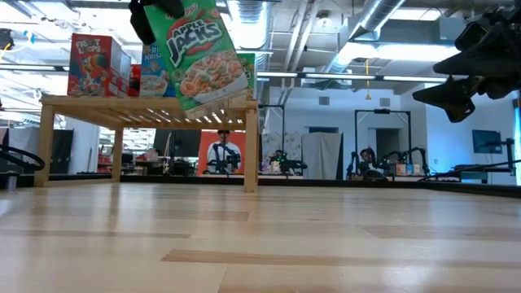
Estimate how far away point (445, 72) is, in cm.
32.2
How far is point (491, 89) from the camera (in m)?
0.362
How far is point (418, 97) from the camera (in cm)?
38.2
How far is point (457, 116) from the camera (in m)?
0.402
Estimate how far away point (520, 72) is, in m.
0.322
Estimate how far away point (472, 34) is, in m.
0.372
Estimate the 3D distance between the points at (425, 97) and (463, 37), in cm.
10.5
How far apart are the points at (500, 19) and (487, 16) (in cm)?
2.1
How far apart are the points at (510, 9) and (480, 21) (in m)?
0.030
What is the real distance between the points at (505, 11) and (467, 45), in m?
0.058
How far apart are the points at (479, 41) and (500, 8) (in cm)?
4.3
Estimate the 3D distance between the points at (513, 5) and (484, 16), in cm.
2.8
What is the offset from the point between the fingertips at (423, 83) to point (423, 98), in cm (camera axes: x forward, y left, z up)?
2.6, -1.6, -1.5
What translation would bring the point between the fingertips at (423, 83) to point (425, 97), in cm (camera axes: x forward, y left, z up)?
2.6, -1.8, -1.4
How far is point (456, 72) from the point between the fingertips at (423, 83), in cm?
4.1
